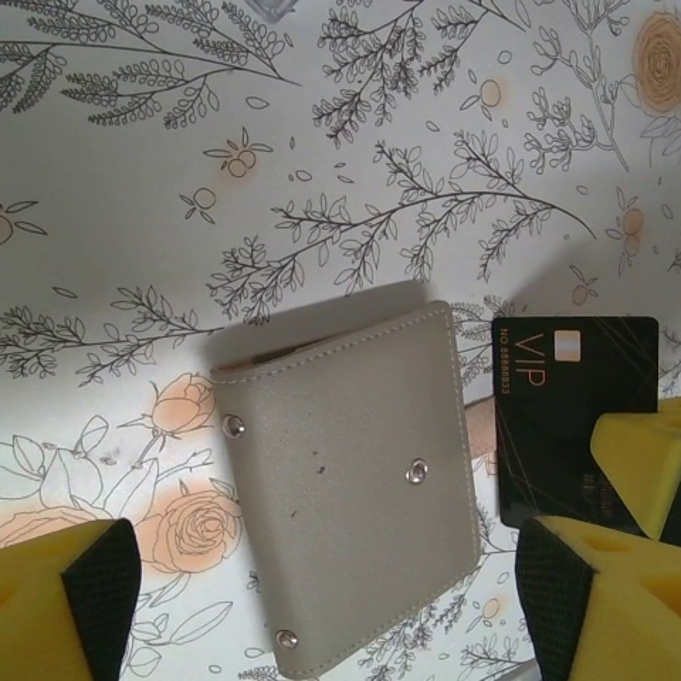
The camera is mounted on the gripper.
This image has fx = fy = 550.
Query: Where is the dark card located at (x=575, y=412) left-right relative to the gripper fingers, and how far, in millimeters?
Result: 89 millimeters right
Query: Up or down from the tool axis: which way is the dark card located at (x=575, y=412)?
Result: down
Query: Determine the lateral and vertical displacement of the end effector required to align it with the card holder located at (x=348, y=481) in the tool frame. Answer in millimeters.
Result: 8 millimeters right / 42 millimeters down
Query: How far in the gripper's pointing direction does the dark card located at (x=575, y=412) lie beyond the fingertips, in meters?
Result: 0.096 meters
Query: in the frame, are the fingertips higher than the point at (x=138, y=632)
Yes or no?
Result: yes
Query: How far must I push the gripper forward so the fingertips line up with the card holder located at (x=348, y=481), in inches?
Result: 2.6 inches
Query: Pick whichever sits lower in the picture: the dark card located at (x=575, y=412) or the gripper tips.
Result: the gripper tips
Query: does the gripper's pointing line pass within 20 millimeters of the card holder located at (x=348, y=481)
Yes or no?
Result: no
